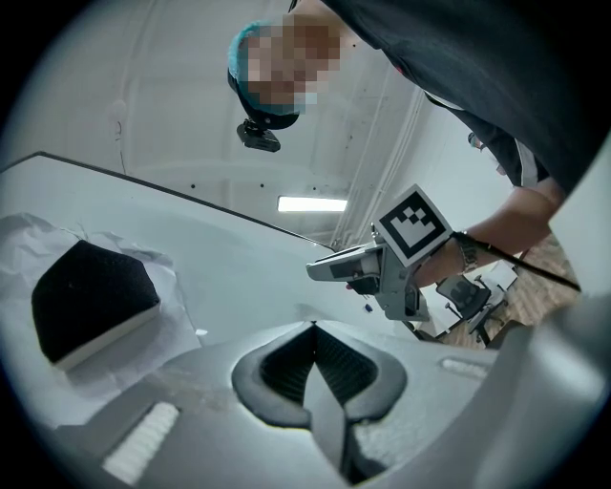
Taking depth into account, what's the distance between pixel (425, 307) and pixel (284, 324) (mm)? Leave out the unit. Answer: 204
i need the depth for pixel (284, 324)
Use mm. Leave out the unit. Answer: 192
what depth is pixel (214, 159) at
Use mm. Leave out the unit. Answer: 1665
